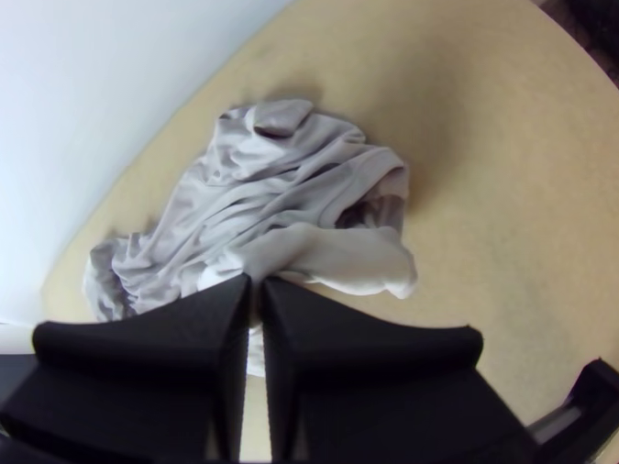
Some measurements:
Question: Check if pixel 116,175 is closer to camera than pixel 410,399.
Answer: Nope.

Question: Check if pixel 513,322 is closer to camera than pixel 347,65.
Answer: Yep.

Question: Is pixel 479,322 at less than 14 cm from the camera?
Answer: Nope.

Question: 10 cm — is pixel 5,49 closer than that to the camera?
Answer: Nope.

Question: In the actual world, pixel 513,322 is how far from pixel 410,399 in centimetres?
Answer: 26.8 cm.

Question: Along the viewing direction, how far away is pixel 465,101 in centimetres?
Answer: 26.6 cm.

